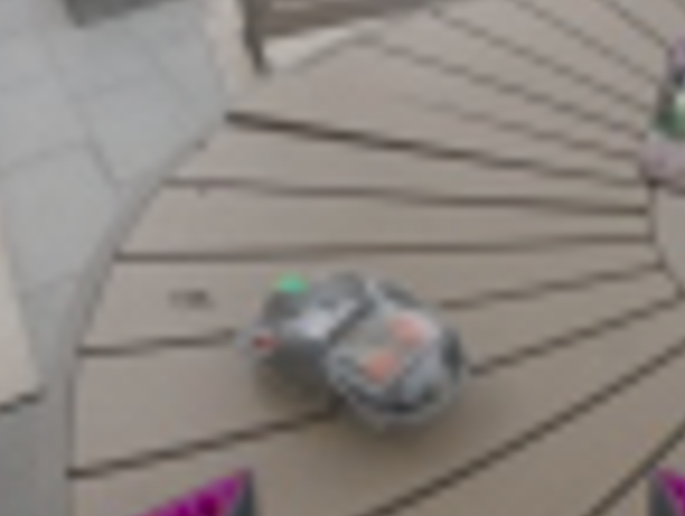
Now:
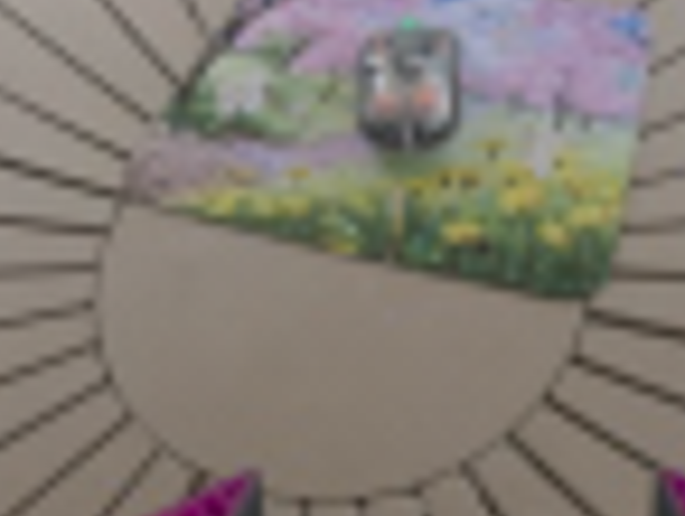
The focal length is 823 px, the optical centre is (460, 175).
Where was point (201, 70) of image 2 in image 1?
[669, 101]
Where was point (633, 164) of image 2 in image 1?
out of view
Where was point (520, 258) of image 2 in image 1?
out of view
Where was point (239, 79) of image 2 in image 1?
out of view
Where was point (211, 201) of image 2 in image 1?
out of view
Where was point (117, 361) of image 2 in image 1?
out of view
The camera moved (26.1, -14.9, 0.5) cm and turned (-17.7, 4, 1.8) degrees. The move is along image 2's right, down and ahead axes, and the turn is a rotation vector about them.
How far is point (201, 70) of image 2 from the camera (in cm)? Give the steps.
Match in image 1: (669, 101)
Lens distortion: too large to triangulate
Depth by eye ≈ 49.7 cm
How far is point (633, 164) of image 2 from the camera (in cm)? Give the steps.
Match in image 1: out of view, so can't triangulate
Depth by eye ≈ 44.0 cm
